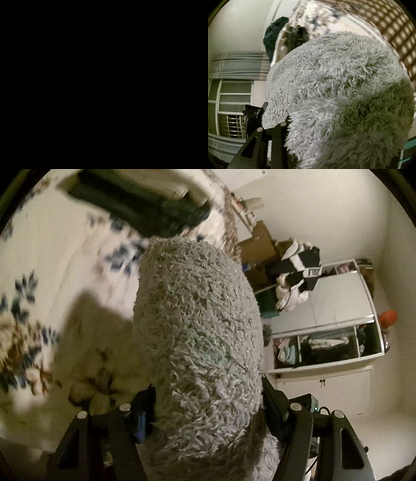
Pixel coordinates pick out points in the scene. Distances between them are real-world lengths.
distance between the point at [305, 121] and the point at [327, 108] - 2.4cm
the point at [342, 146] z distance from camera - 4.4cm
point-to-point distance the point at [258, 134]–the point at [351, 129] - 9.1cm
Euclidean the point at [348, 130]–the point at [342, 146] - 1.4cm
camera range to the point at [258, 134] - 6.2cm
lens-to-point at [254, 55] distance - 210.2cm
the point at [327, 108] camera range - 6.8cm
